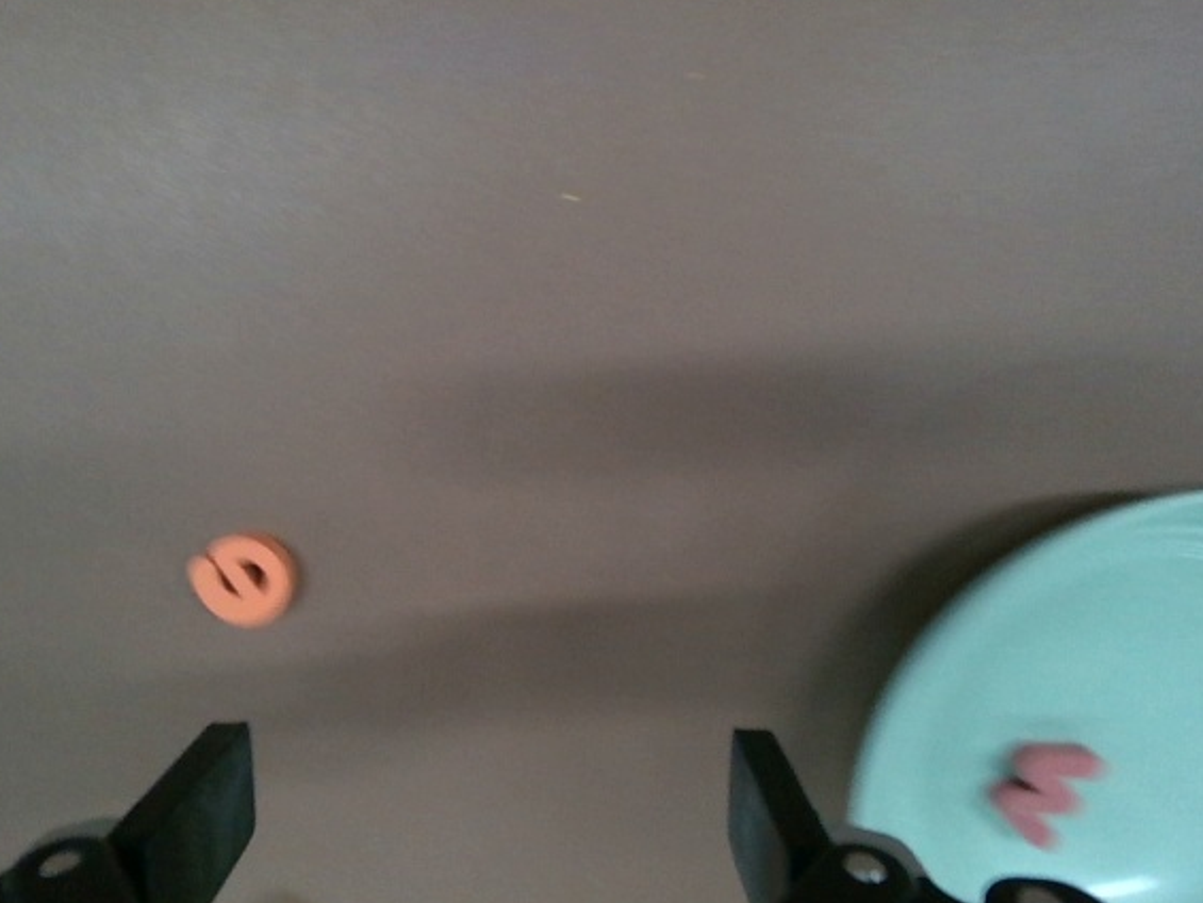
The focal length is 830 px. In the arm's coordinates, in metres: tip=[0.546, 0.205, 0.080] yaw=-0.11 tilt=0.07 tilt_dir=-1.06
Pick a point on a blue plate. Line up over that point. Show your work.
Blue plate: pixel (1089, 642)
Spot straight below the gripper: (501, 602)
Gap right in the image ≈ 0.180 m
Gap up in the image ≈ -0.017 m
Image right, in the arm's axes = (cos(yaw), sin(yaw)) = (cos(-0.11), sin(-0.11)) = (0.994, -0.110)
Image up, in the arm's axes = (-sin(yaw), cos(yaw)) = (0.110, 0.994)
Move = gap right × image right + gap up × image up = 0.180 × (0.994, -0.110) + (-0.017) × (0.110, 0.994) = (0.177, -0.037) m
Goal = tip + move = (0.546, 0.205) + (0.177, -0.037) = (0.723, 0.168) m
Distance to move = √(0.177² + (-0.037)²) = 0.181 m
Lined up before moving (within 0.02 m)? 0.181 ≥ 0.02, so no
